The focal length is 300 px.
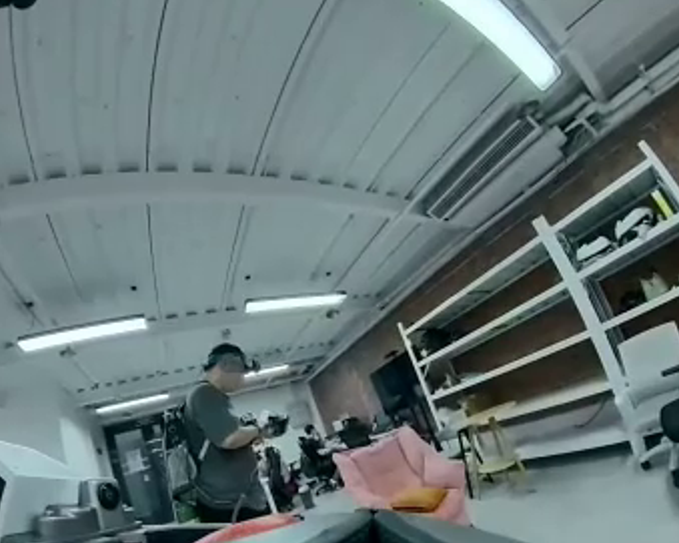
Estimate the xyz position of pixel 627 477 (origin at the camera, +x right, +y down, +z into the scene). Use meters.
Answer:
(1.849, 1.181, 1.105)

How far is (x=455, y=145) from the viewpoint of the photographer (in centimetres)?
256.9

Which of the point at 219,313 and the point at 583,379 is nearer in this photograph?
the point at 583,379

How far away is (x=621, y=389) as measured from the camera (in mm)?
1469

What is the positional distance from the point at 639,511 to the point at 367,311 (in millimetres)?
4261

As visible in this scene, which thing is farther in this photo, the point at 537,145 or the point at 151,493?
the point at 151,493

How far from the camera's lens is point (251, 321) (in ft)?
12.841

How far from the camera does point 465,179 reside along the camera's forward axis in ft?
8.654

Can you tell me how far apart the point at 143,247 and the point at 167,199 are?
758 mm

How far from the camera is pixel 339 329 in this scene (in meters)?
5.116

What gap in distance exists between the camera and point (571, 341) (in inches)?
74.90

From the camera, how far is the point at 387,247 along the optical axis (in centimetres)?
367.9

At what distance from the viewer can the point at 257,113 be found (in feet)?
6.219

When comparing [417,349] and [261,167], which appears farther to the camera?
[417,349]

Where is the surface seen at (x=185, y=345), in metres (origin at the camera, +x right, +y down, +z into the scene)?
(-2.225, 0.957, 4.058)

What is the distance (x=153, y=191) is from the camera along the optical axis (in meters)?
1.843

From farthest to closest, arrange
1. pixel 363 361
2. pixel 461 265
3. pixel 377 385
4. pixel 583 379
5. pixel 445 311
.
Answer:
pixel 363 361 → pixel 377 385 → pixel 461 265 → pixel 445 311 → pixel 583 379

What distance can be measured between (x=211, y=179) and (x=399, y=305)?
3165 mm

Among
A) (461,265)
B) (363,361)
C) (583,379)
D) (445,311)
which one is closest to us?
(583,379)

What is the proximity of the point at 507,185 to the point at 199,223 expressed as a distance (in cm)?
274.9

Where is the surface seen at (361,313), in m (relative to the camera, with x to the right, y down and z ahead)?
(0.362, 0.687, 5.002)

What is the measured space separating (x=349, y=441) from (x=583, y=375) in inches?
124.88

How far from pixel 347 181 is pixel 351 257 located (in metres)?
1.207
